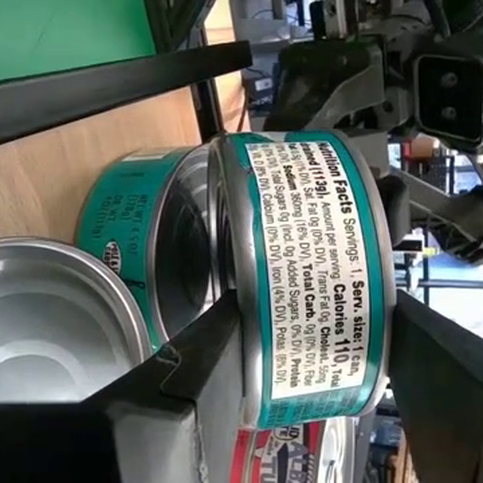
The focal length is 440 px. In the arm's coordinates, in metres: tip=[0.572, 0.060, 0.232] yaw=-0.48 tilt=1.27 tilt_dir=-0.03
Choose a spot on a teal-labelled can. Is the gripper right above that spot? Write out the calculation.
Teal-labelled can: at (303, 282)
Going straight down, the gripper lands at: (134, 304)
Error right in the image ≈ -0.018 m (measured parallel to the ground, though from here the point appears right of the landing spot)
Error up in the image ≈ 0.008 m
Image right, in the arm's axes = (cos(yaw), sin(yaw)) = (cos(-0.48), sin(-0.48)) = (0.887, -0.462)
Image up, in the arm's axes = (-sin(yaw), cos(yaw)) = (0.462, 0.887)
Move = error right · image right + error up · image up = -0.018 · (0.887, -0.462) + 0.008 · (0.462, 0.887) = (-0.012, 0.015) m
Target = tip + move = (0.572, 0.060) + (-0.012, 0.015) = (0.560, 0.075) m
Distance to move = √((-0.012)² + 0.015²) = 0.019 m
Lined up (within 0.02 m)? 0.019 < 0.02, so yes
